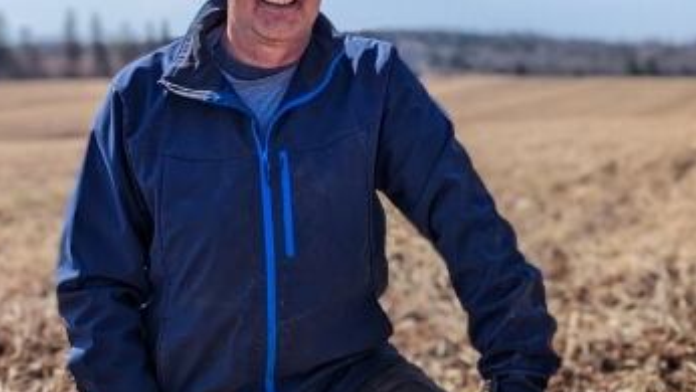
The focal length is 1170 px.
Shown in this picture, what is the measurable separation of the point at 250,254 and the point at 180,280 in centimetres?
20

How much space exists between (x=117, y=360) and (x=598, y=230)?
424 inches

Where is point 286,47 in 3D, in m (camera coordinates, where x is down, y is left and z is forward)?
(-0.38, 0.16, 3.04)

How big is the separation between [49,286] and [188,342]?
7.08 m

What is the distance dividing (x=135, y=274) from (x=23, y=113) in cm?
5711

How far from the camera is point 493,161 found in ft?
77.6

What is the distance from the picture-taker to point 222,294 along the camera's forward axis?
2.93 metres

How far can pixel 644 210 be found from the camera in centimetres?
1478

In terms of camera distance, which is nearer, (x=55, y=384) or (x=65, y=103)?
(x=55, y=384)

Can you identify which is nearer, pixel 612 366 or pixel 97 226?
pixel 97 226

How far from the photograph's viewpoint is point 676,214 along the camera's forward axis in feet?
44.7

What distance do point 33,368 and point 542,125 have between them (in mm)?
36290

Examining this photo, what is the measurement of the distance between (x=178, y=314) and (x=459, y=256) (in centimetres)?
74

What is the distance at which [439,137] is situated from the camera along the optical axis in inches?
121

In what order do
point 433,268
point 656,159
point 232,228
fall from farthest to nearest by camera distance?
point 656,159, point 433,268, point 232,228

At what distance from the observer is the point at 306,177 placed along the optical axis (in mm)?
2926

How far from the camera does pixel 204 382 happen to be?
2.96 meters

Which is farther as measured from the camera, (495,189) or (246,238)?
(495,189)

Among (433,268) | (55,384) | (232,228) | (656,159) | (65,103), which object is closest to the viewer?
(232,228)

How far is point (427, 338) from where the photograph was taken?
724cm

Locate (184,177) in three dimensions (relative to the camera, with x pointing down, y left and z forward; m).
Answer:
(-0.05, 0.41, 2.94)

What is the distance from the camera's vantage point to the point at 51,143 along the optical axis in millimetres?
38289

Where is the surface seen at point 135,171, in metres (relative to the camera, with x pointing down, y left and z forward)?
(-0.06, 0.55, 3.00)
